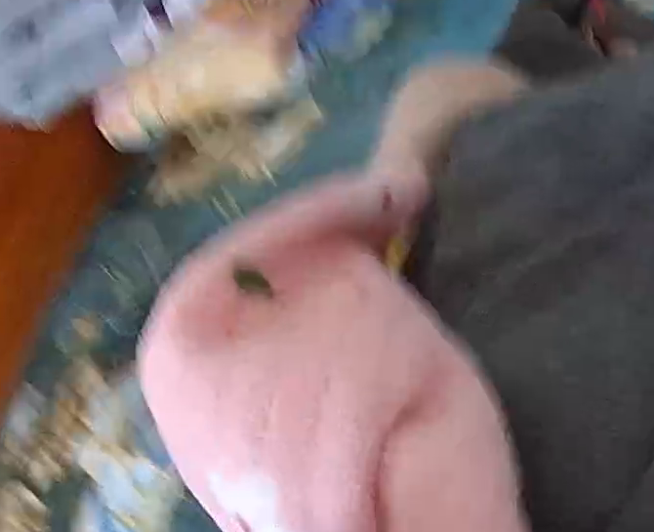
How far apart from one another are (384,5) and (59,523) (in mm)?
762

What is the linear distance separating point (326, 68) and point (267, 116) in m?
0.10

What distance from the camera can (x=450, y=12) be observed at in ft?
2.37

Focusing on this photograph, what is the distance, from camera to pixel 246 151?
0.81 metres

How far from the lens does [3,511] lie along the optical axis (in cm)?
68.2

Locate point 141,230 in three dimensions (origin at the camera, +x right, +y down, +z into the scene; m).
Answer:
(-0.278, -0.062, 0.874)

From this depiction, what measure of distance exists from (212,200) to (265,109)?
0.13 m

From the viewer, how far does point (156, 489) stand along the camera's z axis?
0.49 meters

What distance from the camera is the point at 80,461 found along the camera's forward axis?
61.5 cm

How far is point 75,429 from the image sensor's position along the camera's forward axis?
666 millimetres

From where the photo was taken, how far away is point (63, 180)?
0.87 metres

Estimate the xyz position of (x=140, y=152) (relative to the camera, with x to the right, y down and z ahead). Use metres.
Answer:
(-0.313, -0.198, 0.962)

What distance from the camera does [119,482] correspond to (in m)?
0.53

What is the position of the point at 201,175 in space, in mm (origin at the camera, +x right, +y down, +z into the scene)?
(-182, -135, 852)

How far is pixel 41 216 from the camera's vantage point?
0.84 meters
